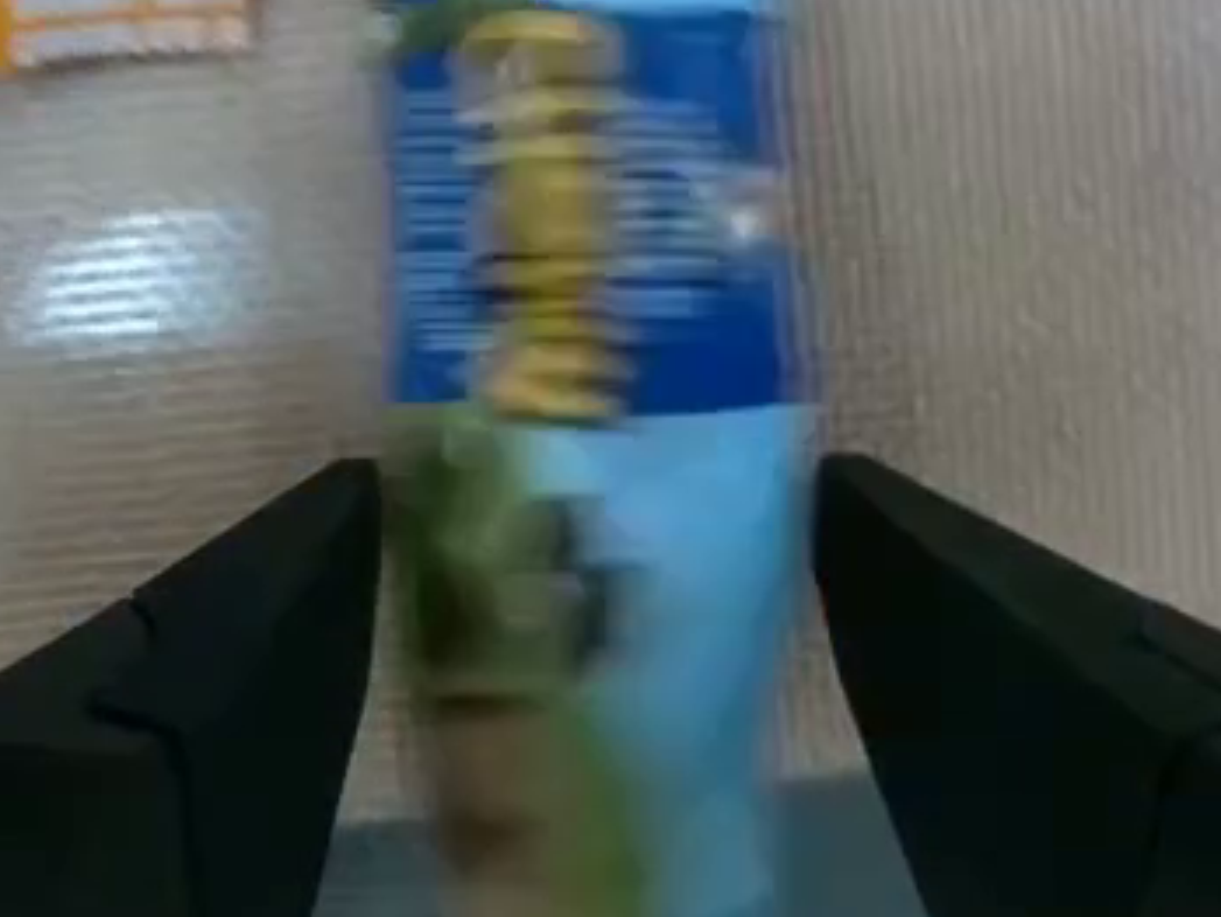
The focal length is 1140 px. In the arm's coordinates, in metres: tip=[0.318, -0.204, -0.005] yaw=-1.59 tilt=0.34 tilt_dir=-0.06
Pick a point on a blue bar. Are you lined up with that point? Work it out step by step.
Blue bar: pixel (600, 271)
Spot straight below the gripper: (607, 514)
Gap right in the image ≈ -0.002 m
Gap up in the image ≈ 0.022 m
Image right, in the arm's axes = (cos(yaw), sin(yaw)) = (cos(-1.59), sin(-1.59)) = (-0.019, -1.000)
Image up, in the arm's axes = (-sin(yaw), cos(yaw)) = (1.000, -0.019)
Move = gap right * image right + gap up * image up = -0.002 * (-0.019, -1.000) + 0.022 * (1.000, -0.019) = (0.022, 0.002) m
Target = tip + move = (0.318, -0.204) + (0.022, 0.002) = (0.340, -0.202) m
Distance to move = sqrt(0.022^2 + 0.002^2) = 0.022 m
Lined up (within 0.02 m)? 0.022 >= 0.02, so no
